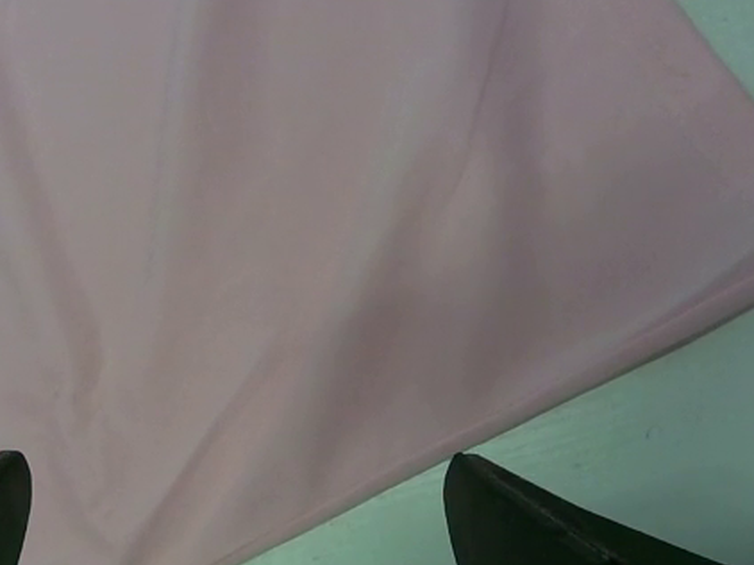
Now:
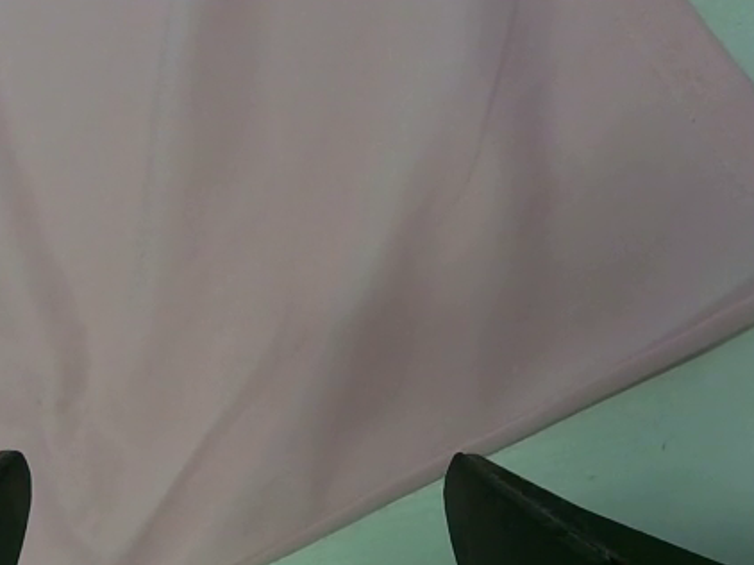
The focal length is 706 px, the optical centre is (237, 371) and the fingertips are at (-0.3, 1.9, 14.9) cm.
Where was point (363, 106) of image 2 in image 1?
[359, 106]
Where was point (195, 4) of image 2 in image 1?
[201, 7]
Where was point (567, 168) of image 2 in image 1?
[557, 168]
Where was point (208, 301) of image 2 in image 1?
[213, 298]
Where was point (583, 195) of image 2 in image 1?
[572, 194]
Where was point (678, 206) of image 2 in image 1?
[663, 202]
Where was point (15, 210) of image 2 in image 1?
[33, 213]
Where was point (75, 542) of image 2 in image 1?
[89, 528]
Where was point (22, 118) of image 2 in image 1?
[39, 126]
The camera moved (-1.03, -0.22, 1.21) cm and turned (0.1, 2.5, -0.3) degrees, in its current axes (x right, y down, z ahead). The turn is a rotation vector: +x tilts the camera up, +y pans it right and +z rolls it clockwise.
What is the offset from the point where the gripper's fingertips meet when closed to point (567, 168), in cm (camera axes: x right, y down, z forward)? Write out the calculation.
In image 1: (557, 168)
Lens distortion: small
Corrected for the turn = (557, 168) rotated by (-0.1, -2.5, 0.3) degrees = (521, 175)
Disparity in x = 521 − 567 = -46 px
Pixels from centre = 521 − 237 = 284 px
Depth = (focal length × move right − pixels from centre × move ahead) / disparity = (706 × (-1.03) − 284 × 1.21) / (-46) = (-727.18 − 343.64) / (-46) = -1070.82 / (-46) = 23.3 cm
Right of the camera = (x − centre x) × depth / focal length = (567 − 237) × 23.3 / 706 = 10.9 cm
Down from the camera = (y − centre y) × depth / focal length = (168 − 371) × 23.3 / 706 = -6.7 cm
Offset = (right, down, depth) − fingertips = (10.9, -6.7, 23.3) − (-0.3, 1.9, 14.9) = (11.2, -8.6, 8.4) cm
Between the fingers? no
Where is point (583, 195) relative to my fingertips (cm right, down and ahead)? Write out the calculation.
In image 1: (572, 194)
Lens distortion: small
Corrected for the turn = (572, 194) rotated by (-0.1, -2.5, 0.3) degrees = (536, 200)
Disparity in x = 536 − 583 = -47 px
Pixels from centre = 536 − 237 = 299 px
Depth = (focal length × move right − pixels from centre × move ahead) / disparity = (706 × (-1.03) − 299 × 1.21) / (-47) = (-727.18 − 361.79) / (-47) = -1088.97 / (-47) = 23.2 cm
Right of the camera = (x − centre x) × depth / focal length = (583 − 237) × 23.2 / 706 = 11.4 cm
Down from the camera = (y − centre y) × depth / focal length = (195 − 371) × 23.2 / 706 = -5.8 cm
Offset = (right, down, depth) − fingertips = (11.4, -5.8, 23.2) − (-0.3, 1.9, 14.9) = (11.7, -7.7, 8.3) cm
Between the fingers? no
